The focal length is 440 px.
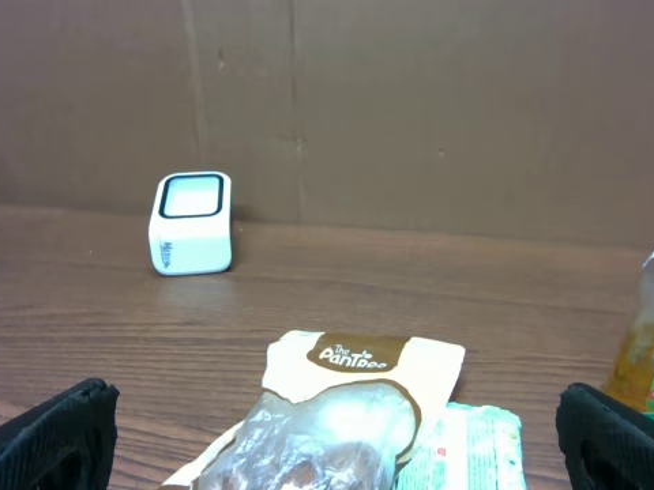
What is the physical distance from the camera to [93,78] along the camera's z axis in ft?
2.085

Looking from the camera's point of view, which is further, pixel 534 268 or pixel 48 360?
pixel 534 268

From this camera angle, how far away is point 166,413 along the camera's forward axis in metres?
0.334

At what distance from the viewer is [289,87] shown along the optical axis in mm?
577

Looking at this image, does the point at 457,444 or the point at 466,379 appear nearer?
the point at 457,444

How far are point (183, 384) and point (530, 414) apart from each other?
26.9 cm

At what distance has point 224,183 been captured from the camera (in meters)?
0.558

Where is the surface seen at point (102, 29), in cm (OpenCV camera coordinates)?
(-30.0, -29.0, 60.2)

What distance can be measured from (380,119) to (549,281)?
0.285m

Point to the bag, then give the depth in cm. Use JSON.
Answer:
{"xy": [339, 407], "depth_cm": 27.8}

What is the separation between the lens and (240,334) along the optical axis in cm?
41.9

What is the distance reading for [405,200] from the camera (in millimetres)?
605

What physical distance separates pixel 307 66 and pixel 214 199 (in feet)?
0.675

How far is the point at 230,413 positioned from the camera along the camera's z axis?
0.331 meters

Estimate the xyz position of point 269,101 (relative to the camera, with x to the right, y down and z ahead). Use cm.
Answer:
(-7.6, -19.1, 59.1)

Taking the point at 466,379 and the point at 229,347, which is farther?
the point at 229,347

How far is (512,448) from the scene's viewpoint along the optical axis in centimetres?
26.4

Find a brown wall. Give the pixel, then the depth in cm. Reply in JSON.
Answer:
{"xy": [462, 110], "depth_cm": 54.1}

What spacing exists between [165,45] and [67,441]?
0.618 m
